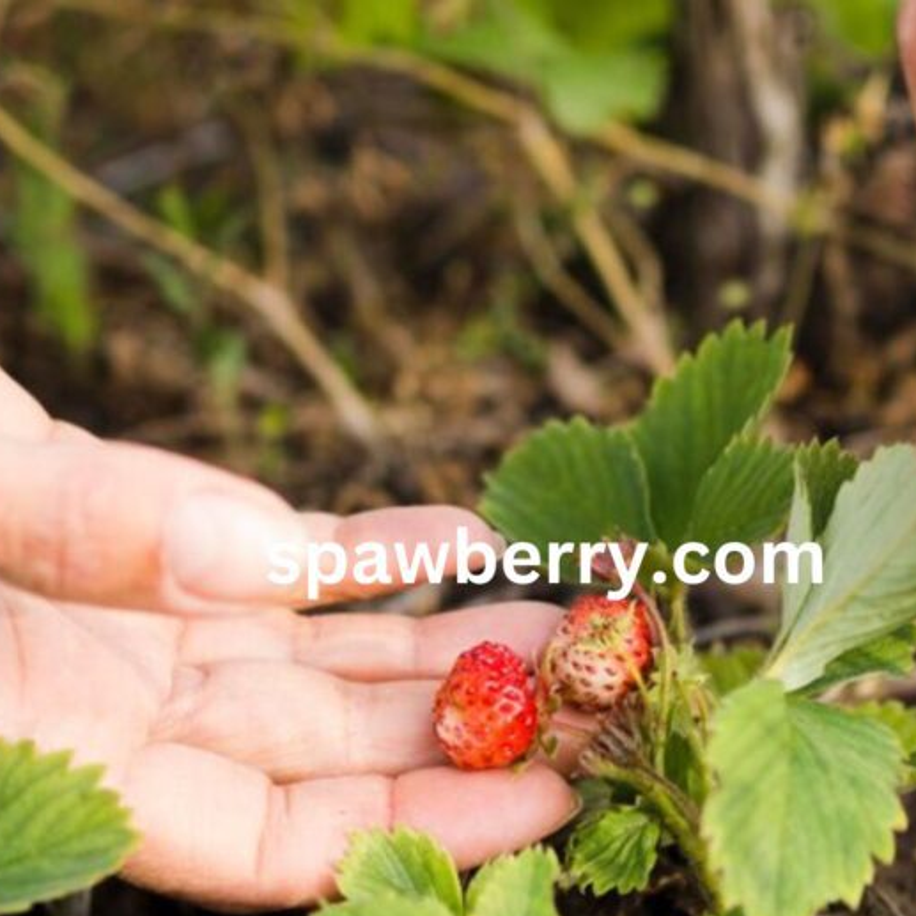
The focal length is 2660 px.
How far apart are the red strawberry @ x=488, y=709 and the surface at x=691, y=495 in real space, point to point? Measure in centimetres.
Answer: My estimate is 5.0cm.
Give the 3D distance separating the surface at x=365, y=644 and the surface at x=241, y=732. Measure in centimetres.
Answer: Best guess: 3.2cm.
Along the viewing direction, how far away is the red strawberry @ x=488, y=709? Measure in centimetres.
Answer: Around 39.1cm.
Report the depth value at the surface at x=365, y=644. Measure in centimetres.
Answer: Somewhere near 43.8cm.
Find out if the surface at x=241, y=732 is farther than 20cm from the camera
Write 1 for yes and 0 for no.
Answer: 1
